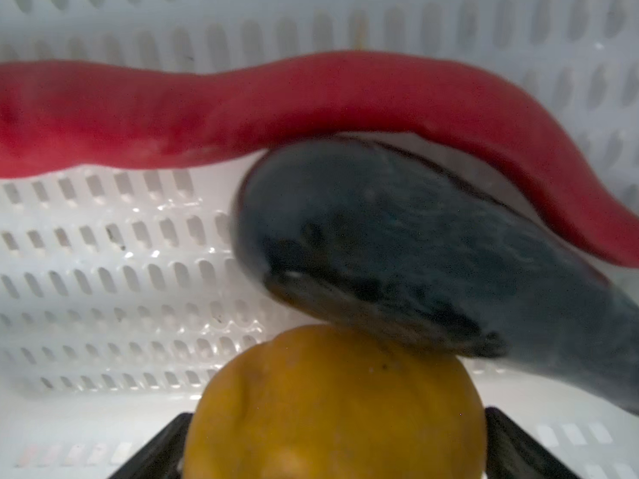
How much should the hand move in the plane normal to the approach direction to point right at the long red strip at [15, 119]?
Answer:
Shift 7.6 centimetres to the left and 8.4 centimetres up.
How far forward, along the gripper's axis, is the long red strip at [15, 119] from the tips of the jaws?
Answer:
Looks like 1.6 centimetres.
